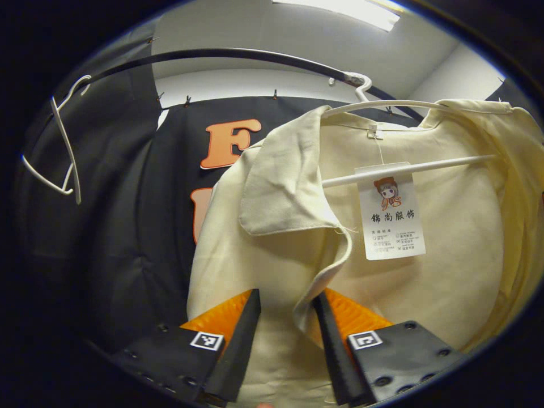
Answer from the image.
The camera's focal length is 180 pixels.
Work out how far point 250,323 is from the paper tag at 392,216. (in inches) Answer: ~5.2 inches
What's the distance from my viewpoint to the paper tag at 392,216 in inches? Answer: ~4.7 inches
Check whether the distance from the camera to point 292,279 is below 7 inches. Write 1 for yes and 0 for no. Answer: 1
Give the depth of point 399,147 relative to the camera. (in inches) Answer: ~5.2 inches
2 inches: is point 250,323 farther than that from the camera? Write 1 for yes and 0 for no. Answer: 1
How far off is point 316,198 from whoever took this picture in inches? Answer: ~4.6 inches
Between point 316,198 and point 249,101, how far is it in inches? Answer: ~42.2 inches
